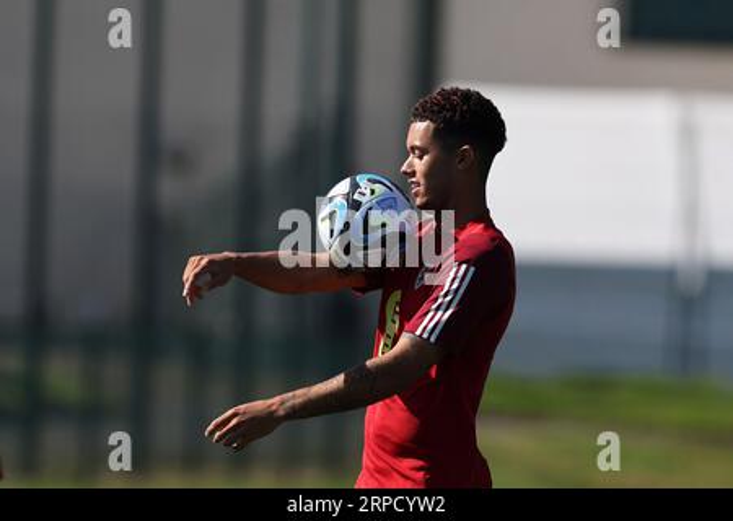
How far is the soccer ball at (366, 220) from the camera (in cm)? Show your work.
Edges: (316, 219), (416, 219)
Actual size ≈ 30.8 cm
Size in pixels = 416 - 316 = 100 px
Focal length ≈ 3540 px
Depth = focal length · actual size / size in pixels = 3540 · 30.8 / 100 = 1090.3 cm
